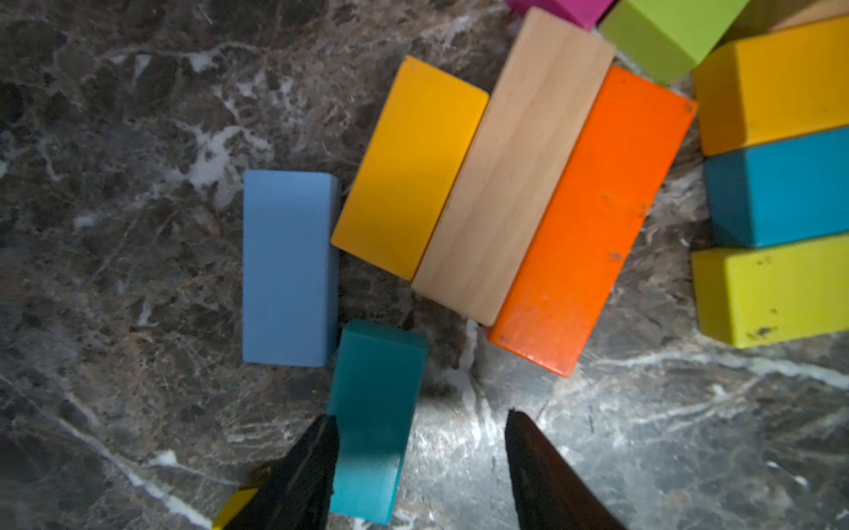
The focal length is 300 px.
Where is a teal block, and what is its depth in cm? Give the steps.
Location: (374, 403)
Endpoints: (327, 412), (410, 431)
Apparent size = sqrt((410 - 327)**2 + (431 - 412)**2) = 85 px
Actual size ~ 2.8 cm
Depth = focal length * actual size / apparent size = 300 * 2.8 / 85 = 9.9 cm
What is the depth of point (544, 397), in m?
0.11
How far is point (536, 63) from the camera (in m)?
0.09
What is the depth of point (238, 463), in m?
0.12
